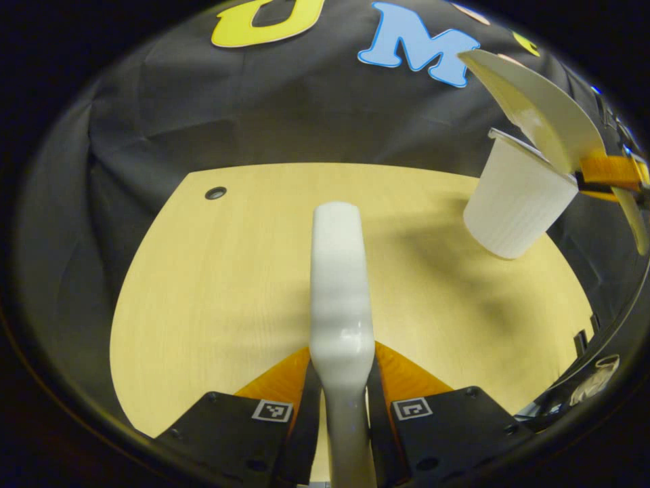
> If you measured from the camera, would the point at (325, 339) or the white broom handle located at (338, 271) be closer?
the point at (325, 339)
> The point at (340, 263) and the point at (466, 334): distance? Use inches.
7.8 inches
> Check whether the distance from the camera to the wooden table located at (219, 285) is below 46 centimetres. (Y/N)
Y
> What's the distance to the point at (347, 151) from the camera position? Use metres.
0.446 metres
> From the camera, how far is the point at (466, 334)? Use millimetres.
190 millimetres
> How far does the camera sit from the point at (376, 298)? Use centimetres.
22.9 centimetres
